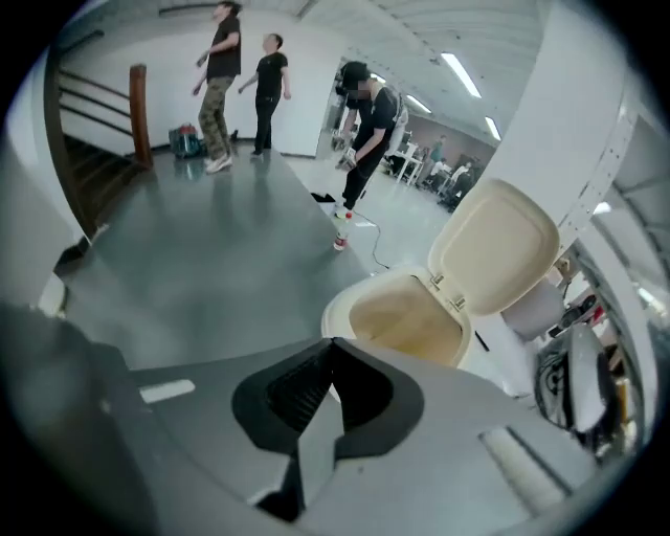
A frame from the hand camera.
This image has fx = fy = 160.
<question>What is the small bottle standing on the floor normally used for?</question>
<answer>Holding a drink</answer>
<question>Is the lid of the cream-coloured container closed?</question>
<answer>No, the lid is open.</answer>
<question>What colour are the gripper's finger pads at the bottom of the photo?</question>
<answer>Black</answer>
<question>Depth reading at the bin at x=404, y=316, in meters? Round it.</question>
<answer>0.39 metres</answer>
